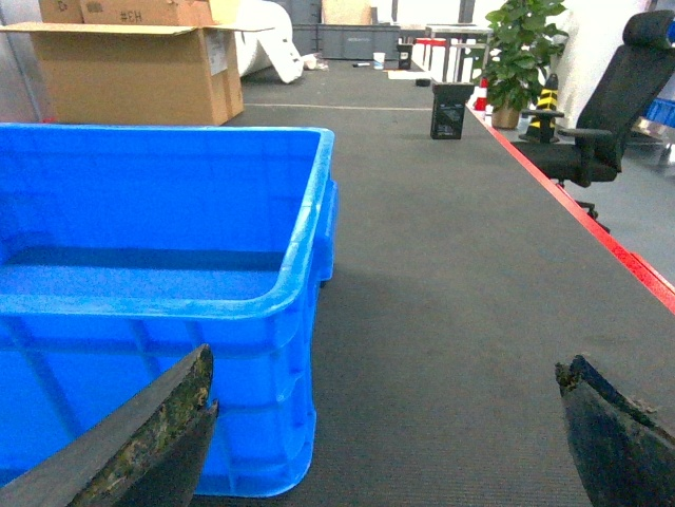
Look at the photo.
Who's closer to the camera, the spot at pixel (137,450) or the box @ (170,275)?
The spot at pixel (137,450)

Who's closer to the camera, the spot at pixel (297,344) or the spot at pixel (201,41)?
The spot at pixel (297,344)

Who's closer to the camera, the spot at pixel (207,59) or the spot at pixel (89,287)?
The spot at pixel (89,287)

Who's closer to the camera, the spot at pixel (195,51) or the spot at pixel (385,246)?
The spot at pixel (385,246)

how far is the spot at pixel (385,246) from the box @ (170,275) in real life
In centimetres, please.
28.4cm

